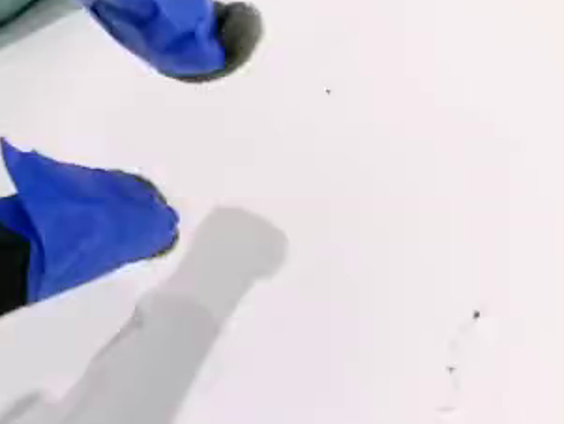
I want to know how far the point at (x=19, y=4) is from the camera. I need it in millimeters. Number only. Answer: 184
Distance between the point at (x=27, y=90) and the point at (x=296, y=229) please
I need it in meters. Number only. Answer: 0.08
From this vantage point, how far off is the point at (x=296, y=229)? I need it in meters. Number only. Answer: 0.13
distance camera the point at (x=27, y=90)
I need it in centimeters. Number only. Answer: 17
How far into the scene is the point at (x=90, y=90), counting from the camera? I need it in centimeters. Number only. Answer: 17
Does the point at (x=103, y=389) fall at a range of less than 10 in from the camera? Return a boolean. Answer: True
